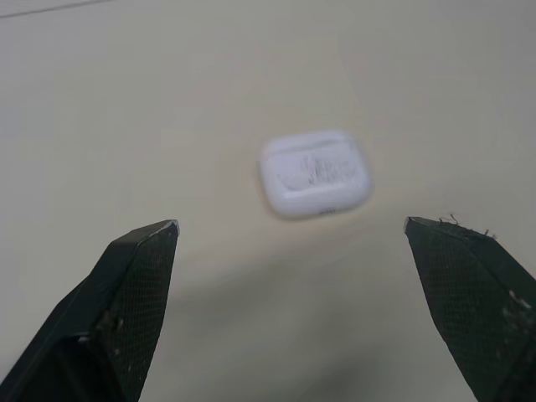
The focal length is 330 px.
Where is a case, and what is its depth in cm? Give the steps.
Pixel: (316, 173)
Endpoints: (262, 183), (365, 164)
Size in the image = √((365 - 262)² + (183 - 164)²) = 105 px
Actual size ≈ 5.4 cm
Depth = focal length × actual size / size in the image = 330 × 5.4 / 105 = 17.0 cm
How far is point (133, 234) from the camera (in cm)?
8.4
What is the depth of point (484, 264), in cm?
6.7
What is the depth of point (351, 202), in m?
0.160
